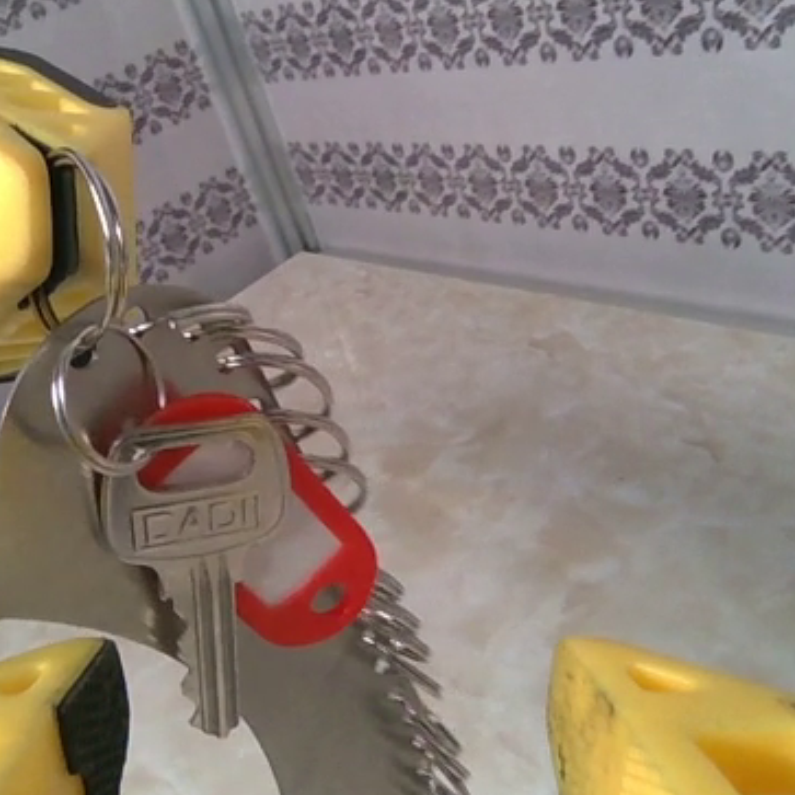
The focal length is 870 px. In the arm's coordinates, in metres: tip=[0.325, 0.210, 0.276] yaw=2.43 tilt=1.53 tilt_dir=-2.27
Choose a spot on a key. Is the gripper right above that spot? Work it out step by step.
Key: pixel (196, 544)
Spot straight below the gripper: below the image
Error right in the image ≈ -0.016 m
Error up in the image ≈ 0.020 m
Image right, in the arm's axes = (cos(yaw), sin(yaw)) = (cos(2.43), sin(2.43)) = (-0.757, 0.653)
Image up, in the arm's axes = (-sin(yaw), cos(yaw)) = (-0.653, -0.757)
Move = error right * image right + error up * image up = -0.016 * (-0.757, 0.653) + 0.020 * (-0.653, -0.757) = (-0.001, -0.026) m
New position = tip + move = (0.325, 0.210) + (-0.001, -0.026) = (0.324, 0.184) m
Distance to move = sqrt((-0.001)^2 + (-0.026)^2) = 0.026 m
Lined up (within 0.02 m)? 0.026 >= 0.02, so no
